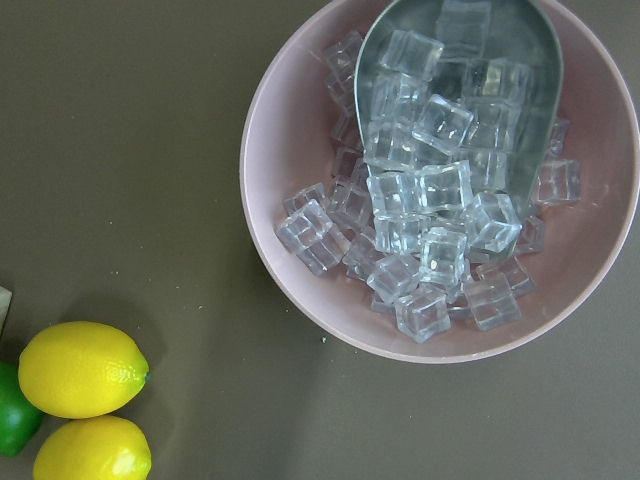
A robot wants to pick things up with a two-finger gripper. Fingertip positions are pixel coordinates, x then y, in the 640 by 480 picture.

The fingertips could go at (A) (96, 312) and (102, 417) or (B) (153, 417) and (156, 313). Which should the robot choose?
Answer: A

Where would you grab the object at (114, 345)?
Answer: [[86, 306], [93, 421]]

